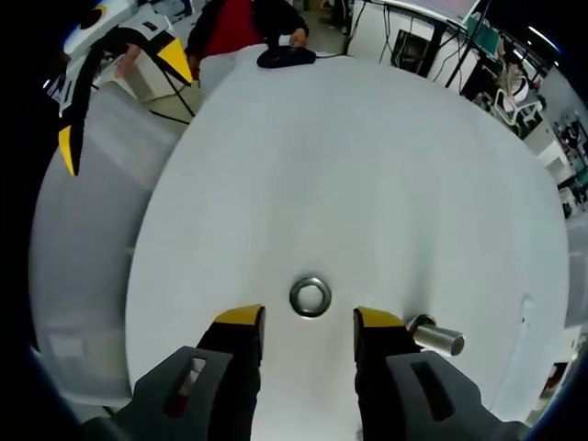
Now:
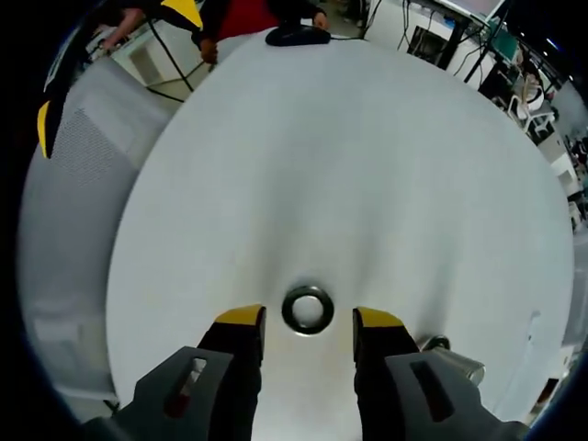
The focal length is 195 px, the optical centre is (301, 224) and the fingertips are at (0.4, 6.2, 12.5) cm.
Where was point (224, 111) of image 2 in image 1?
[226, 134]
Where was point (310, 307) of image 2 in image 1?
[312, 294]
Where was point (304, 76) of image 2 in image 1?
[295, 97]
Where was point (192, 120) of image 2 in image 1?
[197, 140]
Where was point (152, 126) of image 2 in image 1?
[159, 148]
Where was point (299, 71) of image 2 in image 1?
[290, 91]
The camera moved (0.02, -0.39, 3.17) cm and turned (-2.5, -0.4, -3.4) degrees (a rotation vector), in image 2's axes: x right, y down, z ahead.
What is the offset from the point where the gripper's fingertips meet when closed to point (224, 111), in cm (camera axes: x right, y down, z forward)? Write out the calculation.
Same point in image 1: (226, 134)
Lens distortion: too large to triangulate
Estimated depth ≈ 17.5 cm
Right of the camera ≈ -8.3 cm
Down from the camera ≈ -12.3 cm
From the fingertips = (right, down, depth) − fingertips = (-8.3, -12.3, 17.5) − (0.4, 6.2, 12.5) = (-8.7, -18.5, 5.0) cm
If I closed now, would that point be between the fingertips? no
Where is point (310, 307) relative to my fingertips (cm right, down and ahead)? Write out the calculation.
Same point in image 1: (312, 294)
Lens distortion: small
Without the rotation = (312, 294) rotated by (2.5, 0.4, 3.4) degrees = (309, 285)
Parallax in y = 285 − 307 = -22 px
Pixels from centre = 285 − 224 = 61 px
Depth = (focal length × move down − pixels from centre × move ahead) ÷ parallax = (195 × (-0.39) − 61 × 3.17) ÷ (-22) = (-76.05 − 193.37) ÷ (-22) = -269.42 ÷ (-22) = 12.2 cm
Right of the camera ≈ 0.6 cm
Down from the camera ≈ 5.5 cm
From the fingertips = (right, down, depth) − fingertips = (0.6, 5.5, 12.2) − (0.4, 6.2, 12.5) = (0.2, -0.7, -0.3) cm
If I closed now, would that point be between the fingertips? yes
